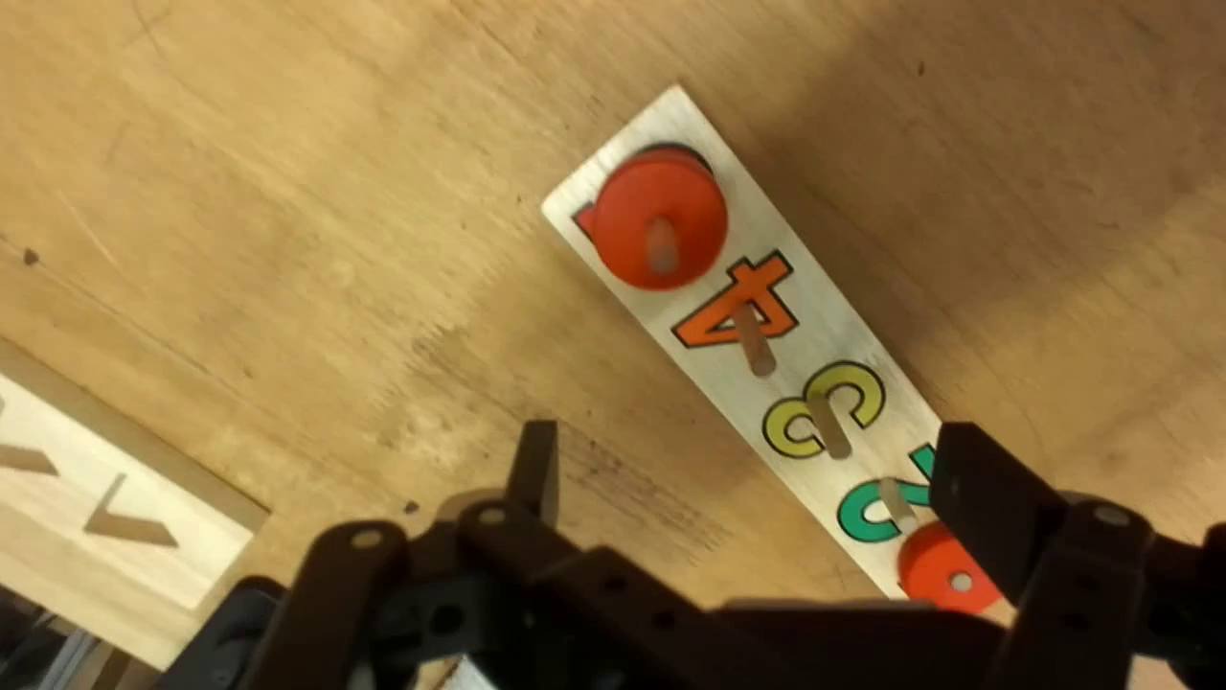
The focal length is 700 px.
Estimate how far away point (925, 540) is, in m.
0.246
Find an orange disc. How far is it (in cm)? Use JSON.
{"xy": [662, 185], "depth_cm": 19.9}
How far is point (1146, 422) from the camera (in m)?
0.238
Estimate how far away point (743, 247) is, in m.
0.219
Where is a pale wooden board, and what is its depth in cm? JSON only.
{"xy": [831, 336], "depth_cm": 23.0}
